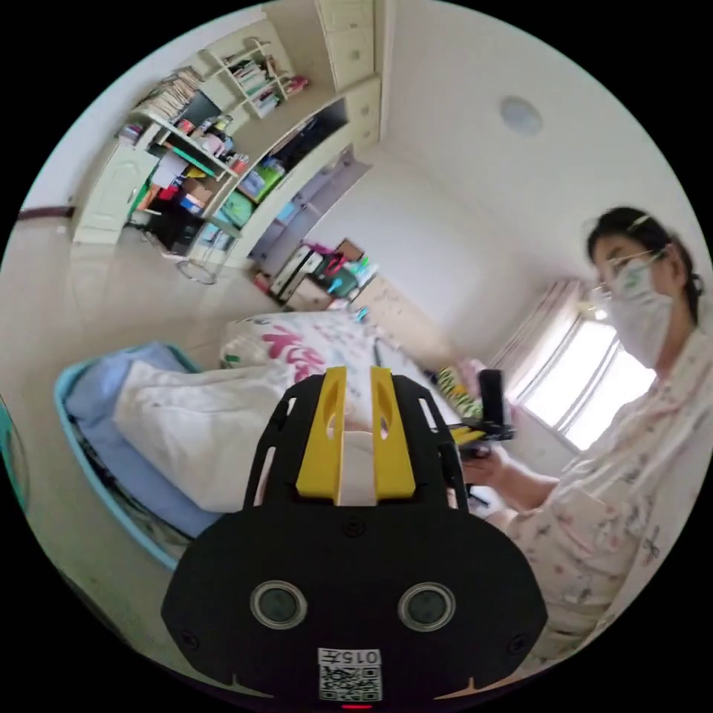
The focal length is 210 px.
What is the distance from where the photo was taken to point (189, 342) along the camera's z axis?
135.4 centimetres

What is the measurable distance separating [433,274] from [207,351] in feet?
12.722

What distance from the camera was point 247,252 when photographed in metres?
3.264

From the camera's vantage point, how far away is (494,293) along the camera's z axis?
365.5cm

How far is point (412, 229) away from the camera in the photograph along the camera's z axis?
3493 mm

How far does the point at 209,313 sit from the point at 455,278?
412.1 centimetres

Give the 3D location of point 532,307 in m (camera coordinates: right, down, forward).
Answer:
(3.819, -1.263, 3.593)

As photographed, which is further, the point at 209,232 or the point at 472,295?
the point at 472,295

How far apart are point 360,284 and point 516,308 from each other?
3.375 meters

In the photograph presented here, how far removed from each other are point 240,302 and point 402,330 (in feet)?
9.484

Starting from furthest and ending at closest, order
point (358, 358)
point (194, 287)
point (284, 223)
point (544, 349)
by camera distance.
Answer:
point (284, 223)
point (544, 349)
point (194, 287)
point (358, 358)

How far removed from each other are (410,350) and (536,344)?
2.482 metres

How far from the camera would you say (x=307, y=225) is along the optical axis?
3570 millimetres

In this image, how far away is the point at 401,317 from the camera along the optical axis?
13.015ft

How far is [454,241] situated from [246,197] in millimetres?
3779

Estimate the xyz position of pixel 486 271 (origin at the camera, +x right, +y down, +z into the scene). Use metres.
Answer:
(2.571, -1.888, 3.560)

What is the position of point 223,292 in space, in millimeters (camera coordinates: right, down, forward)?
(-1872, -983, 2403)

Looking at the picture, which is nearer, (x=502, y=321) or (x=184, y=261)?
(x=184, y=261)

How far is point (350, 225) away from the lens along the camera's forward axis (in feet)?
11.680

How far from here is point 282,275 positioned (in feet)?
11.130

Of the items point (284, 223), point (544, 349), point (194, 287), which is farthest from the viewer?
point (284, 223)

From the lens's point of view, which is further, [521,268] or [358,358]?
[521,268]

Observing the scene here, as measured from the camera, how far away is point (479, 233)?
3344mm
